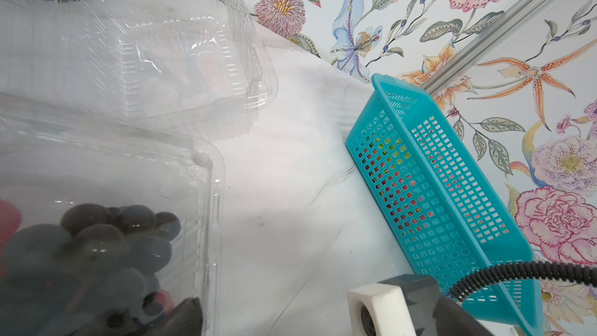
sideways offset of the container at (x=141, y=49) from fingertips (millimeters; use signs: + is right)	-176
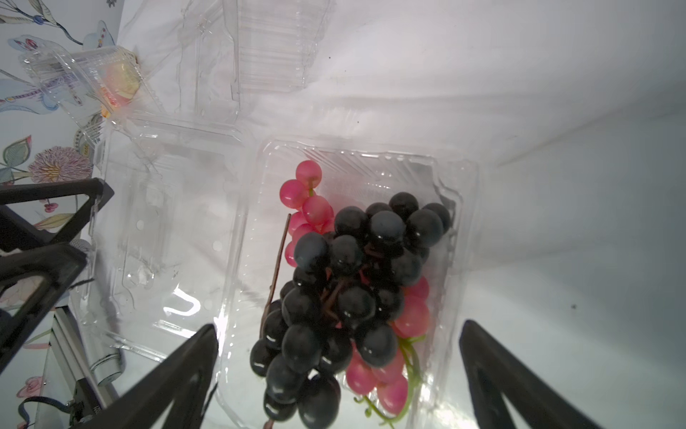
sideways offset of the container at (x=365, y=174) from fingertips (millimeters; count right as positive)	21
